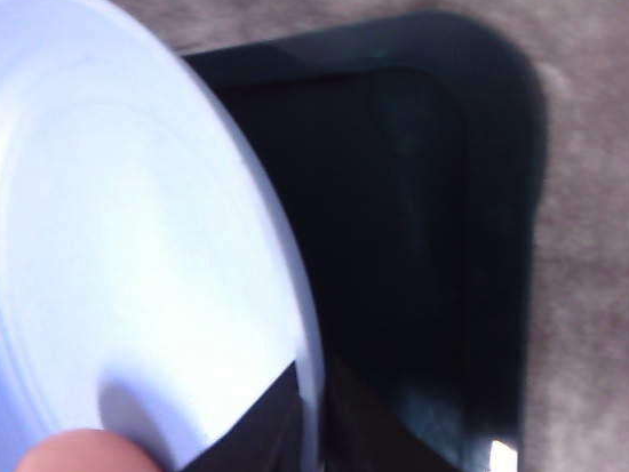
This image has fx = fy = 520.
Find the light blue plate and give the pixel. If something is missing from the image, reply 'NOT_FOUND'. (112,204)
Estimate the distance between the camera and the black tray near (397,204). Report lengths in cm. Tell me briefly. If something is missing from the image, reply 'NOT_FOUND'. The black tray near (397,204) sits about 11.1 centimeters away.
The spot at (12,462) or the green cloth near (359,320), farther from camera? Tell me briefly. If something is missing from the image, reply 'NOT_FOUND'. NOT_FOUND
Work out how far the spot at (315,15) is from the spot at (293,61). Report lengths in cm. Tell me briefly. Approximately 1.2 centimeters.
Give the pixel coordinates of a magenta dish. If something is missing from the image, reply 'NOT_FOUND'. NOT_FOUND
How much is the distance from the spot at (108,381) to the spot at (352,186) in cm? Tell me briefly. Just about 12.6 centimeters.
